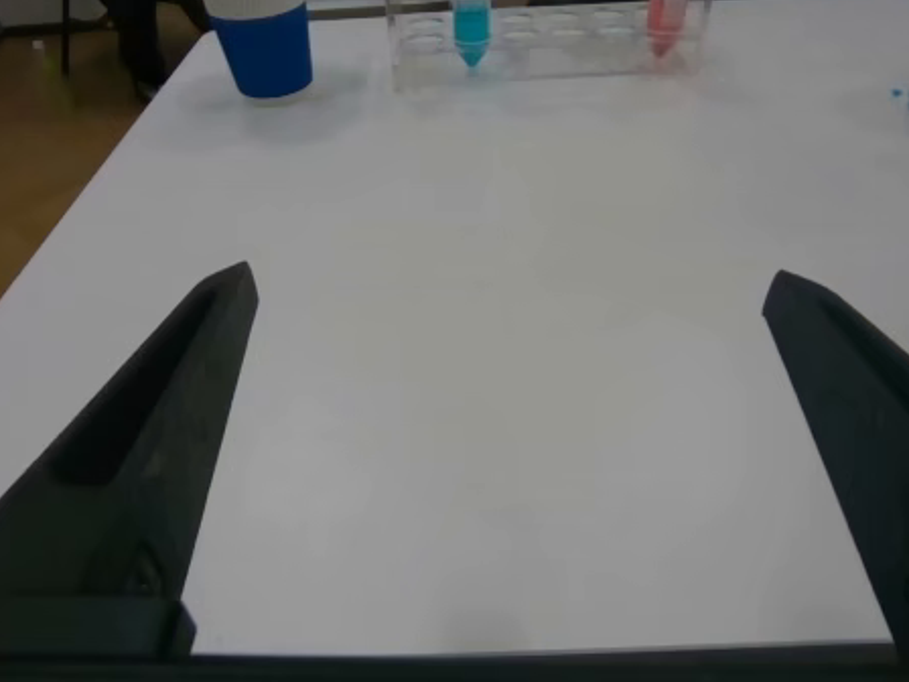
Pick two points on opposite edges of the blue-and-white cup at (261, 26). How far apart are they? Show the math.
Real size ≈ 6.5 cm
Endpoints: (216, 32), (306, 21)
Size in the image = √((306 - 216)² + (32 - 21)²) = 91 px
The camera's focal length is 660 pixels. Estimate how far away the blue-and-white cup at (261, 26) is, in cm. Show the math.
Depth = focal length × real size / size in the image = 660 × 6.5 / 91 = 47.1 cm
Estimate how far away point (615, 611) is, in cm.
21.5
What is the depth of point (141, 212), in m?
0.404
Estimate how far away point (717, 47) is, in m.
0.544
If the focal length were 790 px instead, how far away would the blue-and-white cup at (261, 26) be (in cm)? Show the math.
Depth = focal length × real size / size in the image = 790 × 6.5 / 91 = 56.4 cm
